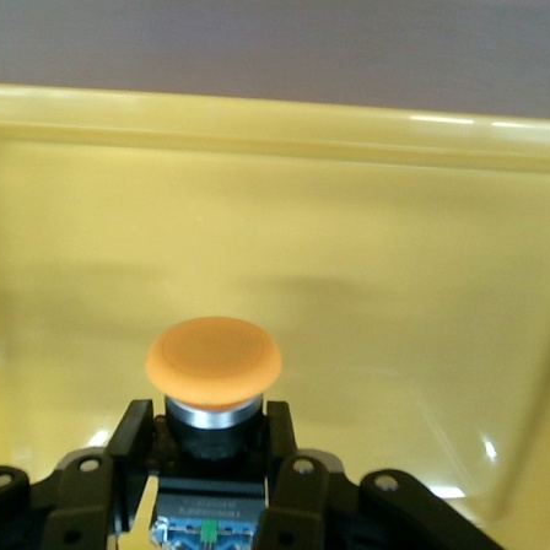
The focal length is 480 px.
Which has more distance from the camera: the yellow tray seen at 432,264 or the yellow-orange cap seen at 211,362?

My answer is the yellow tray.

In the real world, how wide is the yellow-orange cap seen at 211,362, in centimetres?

Approximately 4.0 centimetres.

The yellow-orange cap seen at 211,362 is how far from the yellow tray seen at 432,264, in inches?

About 5.2 inches.

